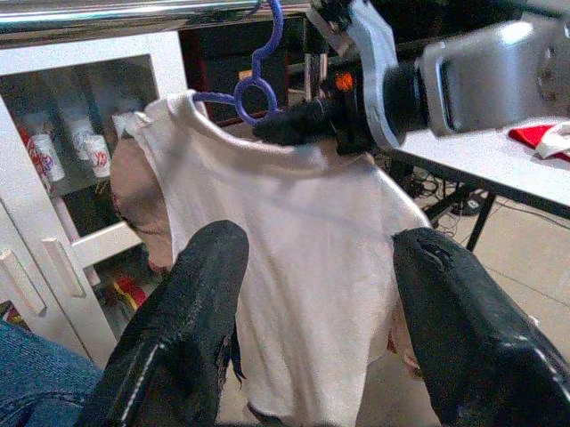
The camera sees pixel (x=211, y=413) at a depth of 3 inches.
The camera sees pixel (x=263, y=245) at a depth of 15 inches.
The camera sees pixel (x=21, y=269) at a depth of 26 inches.
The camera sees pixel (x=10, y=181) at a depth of 23 inches.
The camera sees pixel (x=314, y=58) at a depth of 13 inches.
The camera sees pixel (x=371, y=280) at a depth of 14 inches.
